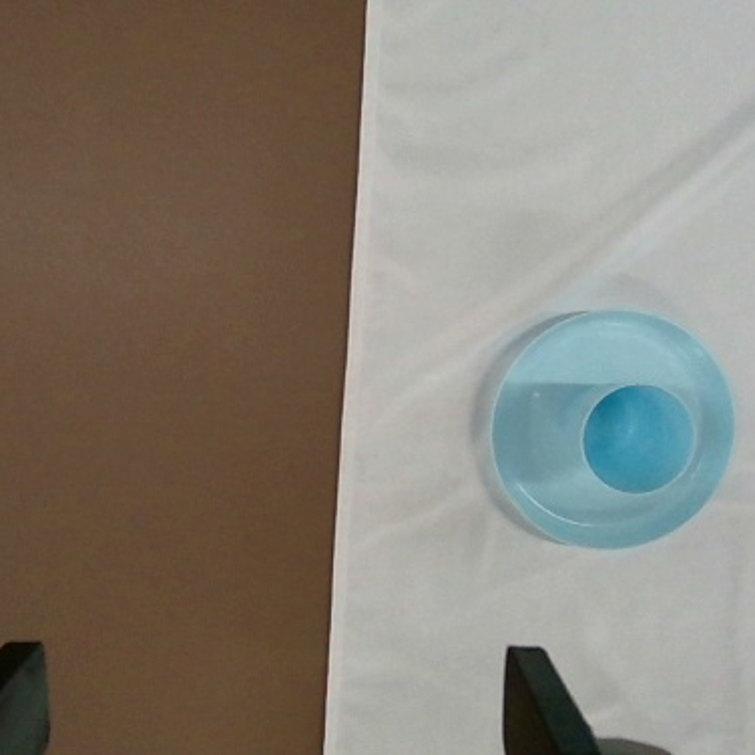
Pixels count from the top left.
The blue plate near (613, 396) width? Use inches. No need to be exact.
approx. 7in
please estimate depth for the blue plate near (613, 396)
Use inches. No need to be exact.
approx. 23in
